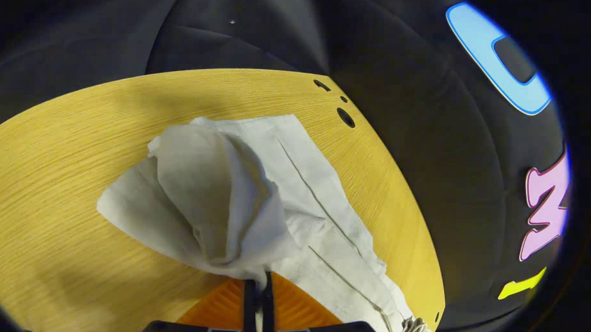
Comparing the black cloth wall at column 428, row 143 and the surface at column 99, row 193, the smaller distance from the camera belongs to the surface at column 99, row 193.
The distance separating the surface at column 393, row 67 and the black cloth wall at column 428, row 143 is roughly 0.210 metres.
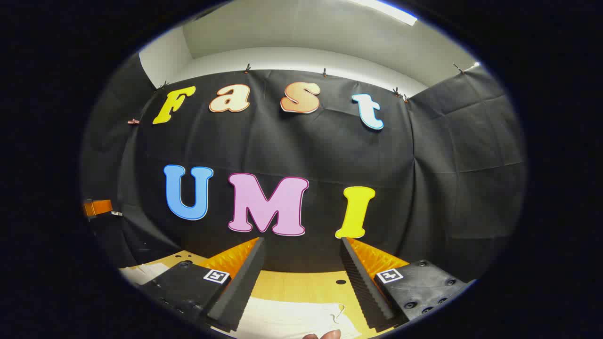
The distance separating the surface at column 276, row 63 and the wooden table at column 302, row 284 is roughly 1.411 metres.
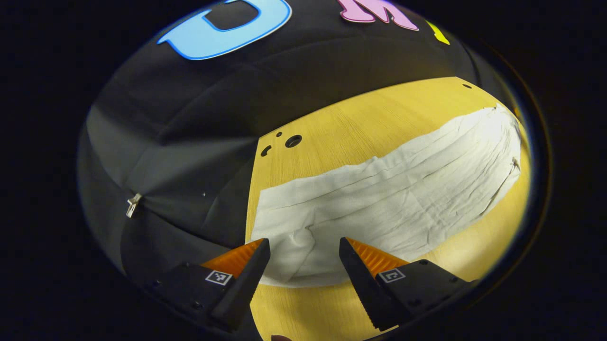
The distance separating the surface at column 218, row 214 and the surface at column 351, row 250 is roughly 0.567 metres.
